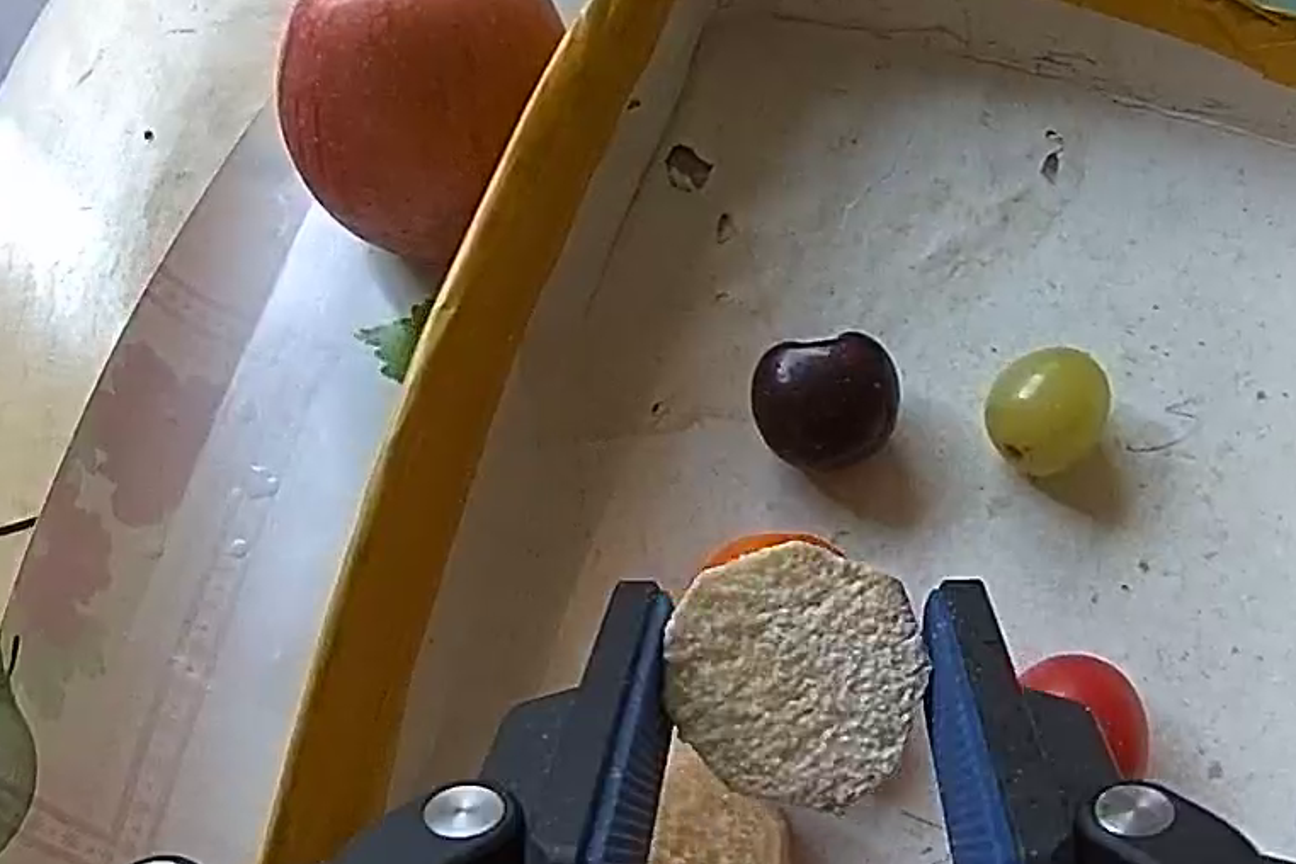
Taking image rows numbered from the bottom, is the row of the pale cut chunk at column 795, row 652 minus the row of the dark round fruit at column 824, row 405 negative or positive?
Negative
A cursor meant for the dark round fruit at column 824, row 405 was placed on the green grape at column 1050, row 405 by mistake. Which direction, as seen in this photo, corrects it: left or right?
Left
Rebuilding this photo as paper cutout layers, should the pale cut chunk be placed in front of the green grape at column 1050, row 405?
Yes
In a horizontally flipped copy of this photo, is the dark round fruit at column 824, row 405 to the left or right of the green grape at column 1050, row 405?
Right
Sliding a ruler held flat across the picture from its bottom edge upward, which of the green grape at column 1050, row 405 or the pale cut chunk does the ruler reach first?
The pale cut chunk
